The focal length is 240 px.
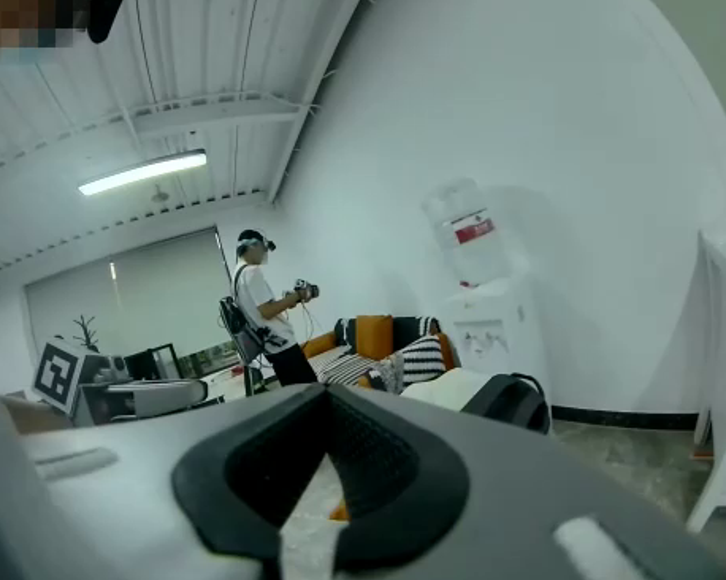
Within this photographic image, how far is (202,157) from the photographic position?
1621mm

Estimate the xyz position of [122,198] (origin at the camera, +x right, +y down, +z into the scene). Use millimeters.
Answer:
(-2868, -1052, 1915)

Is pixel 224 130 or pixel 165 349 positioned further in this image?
pixel 165 349

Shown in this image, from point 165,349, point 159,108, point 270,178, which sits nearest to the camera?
point 159,108

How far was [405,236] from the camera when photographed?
1.63 metres

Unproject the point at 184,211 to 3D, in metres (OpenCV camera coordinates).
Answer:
(-2.657, -1.149, 2.882)

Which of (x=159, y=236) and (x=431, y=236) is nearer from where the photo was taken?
(x=431, y=236)

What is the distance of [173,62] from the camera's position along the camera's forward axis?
2.998 feet

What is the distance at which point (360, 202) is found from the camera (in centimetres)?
190.1

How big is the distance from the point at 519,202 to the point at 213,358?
3.79 metres

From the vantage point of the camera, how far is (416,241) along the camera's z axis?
1563 mm

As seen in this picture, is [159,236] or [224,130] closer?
[224,130]

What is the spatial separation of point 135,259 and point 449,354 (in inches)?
160.08

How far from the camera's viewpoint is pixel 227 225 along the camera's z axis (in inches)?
126.65

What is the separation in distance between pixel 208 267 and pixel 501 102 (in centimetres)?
374.4

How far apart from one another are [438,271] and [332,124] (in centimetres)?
157.4

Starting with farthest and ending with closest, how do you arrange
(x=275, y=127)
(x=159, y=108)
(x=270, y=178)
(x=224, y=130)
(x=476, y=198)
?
(x=270, y=178)
(x=275, y=127)
(x=224, y=130)
(x=159, y=108)
(x=476, y=198)

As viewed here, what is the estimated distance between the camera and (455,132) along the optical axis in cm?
105.6

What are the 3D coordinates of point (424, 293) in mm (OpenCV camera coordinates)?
(420, 30, 1656)

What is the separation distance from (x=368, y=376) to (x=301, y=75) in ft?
7.85

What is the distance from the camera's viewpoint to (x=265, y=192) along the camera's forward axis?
3505mm

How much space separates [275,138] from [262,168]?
626mm

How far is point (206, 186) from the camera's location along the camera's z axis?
2.64 metres
